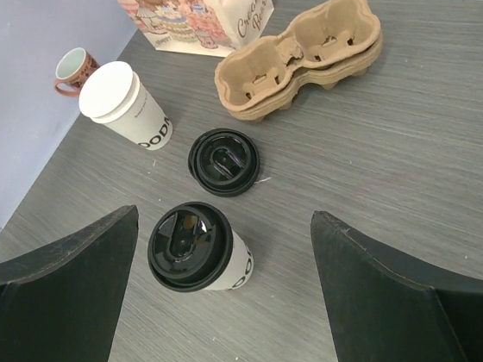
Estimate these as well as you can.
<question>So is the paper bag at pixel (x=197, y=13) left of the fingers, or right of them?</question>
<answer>Left</answer>
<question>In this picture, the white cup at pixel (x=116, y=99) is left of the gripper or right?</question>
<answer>Left</answer>
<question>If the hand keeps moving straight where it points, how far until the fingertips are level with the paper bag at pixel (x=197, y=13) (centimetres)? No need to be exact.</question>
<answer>43 centimetres</answer>
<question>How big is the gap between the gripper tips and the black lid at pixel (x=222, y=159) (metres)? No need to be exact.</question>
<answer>0.29 metres</answer>
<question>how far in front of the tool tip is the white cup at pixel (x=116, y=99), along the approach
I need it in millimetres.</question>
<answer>276 millimetres</answer>
